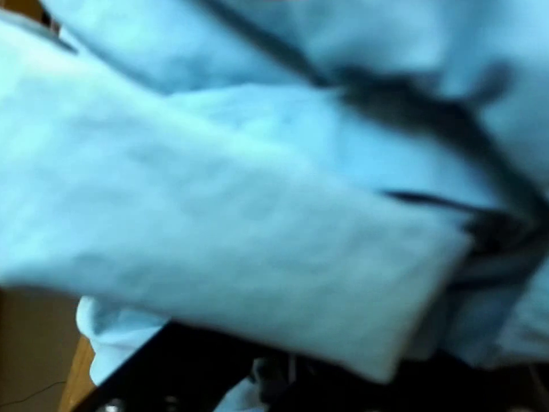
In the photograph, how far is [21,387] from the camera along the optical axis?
1.84m

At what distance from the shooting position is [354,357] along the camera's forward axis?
80mm

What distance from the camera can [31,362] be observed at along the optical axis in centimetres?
172.5

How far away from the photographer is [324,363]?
0.08 metres

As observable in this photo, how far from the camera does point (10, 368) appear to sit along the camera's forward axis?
179.6 centimetres

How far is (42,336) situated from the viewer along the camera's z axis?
5.329 feet

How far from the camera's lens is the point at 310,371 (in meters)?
0.08
